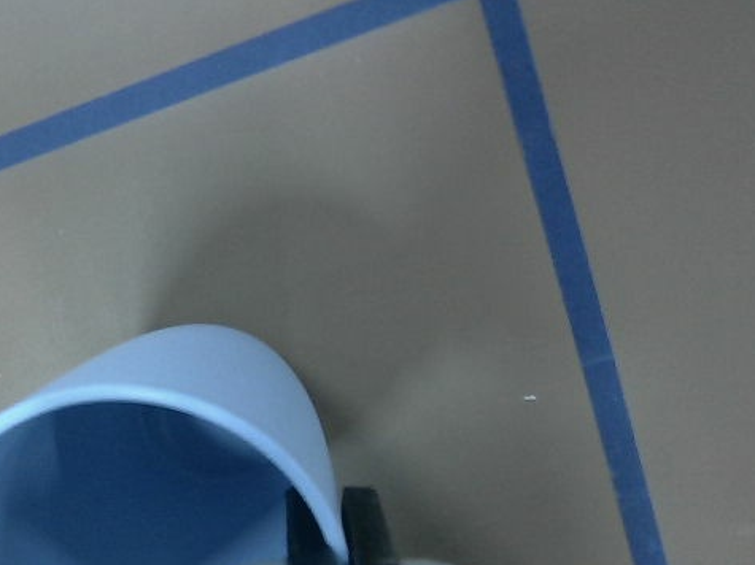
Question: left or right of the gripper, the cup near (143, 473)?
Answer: That's left.

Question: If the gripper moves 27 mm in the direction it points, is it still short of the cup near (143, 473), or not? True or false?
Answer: true

